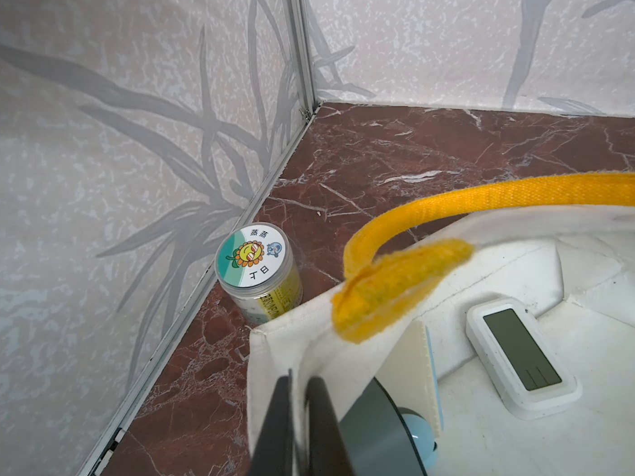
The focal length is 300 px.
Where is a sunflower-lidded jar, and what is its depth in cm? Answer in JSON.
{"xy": [257, 271], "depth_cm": 30.5}
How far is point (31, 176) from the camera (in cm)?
26.3
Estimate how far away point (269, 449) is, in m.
0.07
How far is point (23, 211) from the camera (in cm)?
26.2
